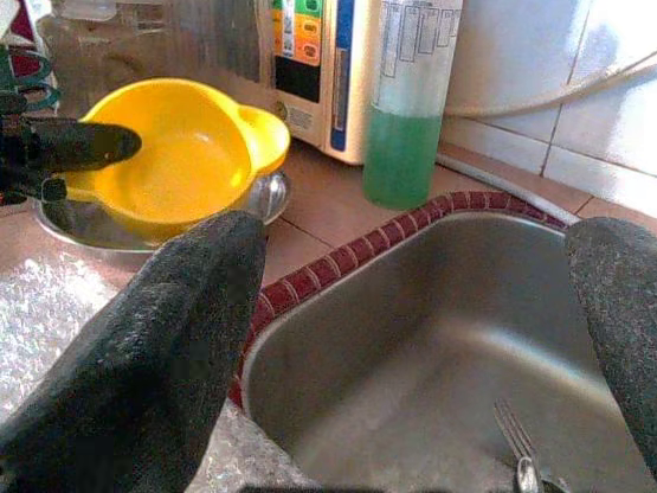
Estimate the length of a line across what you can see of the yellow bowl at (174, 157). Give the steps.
Actual size ≈ 10.7 cm
Opposite edges: (140, 236), (206, 85)
Size in the image = sqrt((206 - 140)^2 + (236 - 85)^2) = 165 px
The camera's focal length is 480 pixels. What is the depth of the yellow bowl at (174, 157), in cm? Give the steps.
Depth = focal length * actual size / size in the image = 480 * 10.7 / 165 = 31.1 cm
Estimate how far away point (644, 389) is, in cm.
7.4
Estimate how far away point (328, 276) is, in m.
0.320
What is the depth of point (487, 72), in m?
0.502
